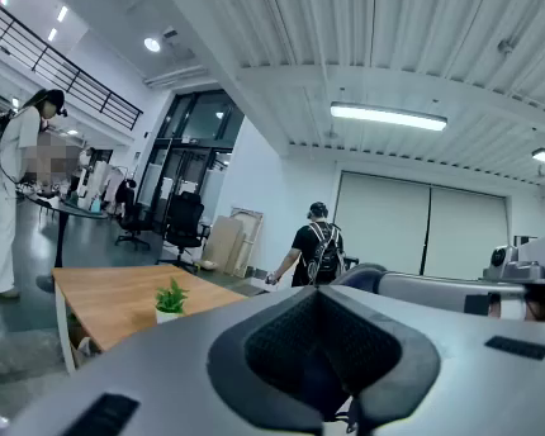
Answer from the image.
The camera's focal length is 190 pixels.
How far is pixel 388,209 from where the picture was taken in metres?

I'd say 3.15 metres.

How far is the pot at pixel 170,309 from where the picture was taken in metres?

I'd say 0.83 metres.

How far is pixel 444,193 from where the picture was taken in metres?

I'd say 2.75 metres.

How far is pixel 321,24 from where the picture was taken in metres?

I'd say 1.06 metres.

How far is pixel 408,194 from where the picture was taken in metres?

I'd say 3.02 metres.

How far is pixel 304,223 from where the picture was taken in metres?

I'd say 3.52 metres.

How far does the camera sit from pixel 208,294 in metres?

Maybe 1.37 metres.

At what distance from the camera does pixel 340,33 appear in metres?

Looks like 1.06 metres.

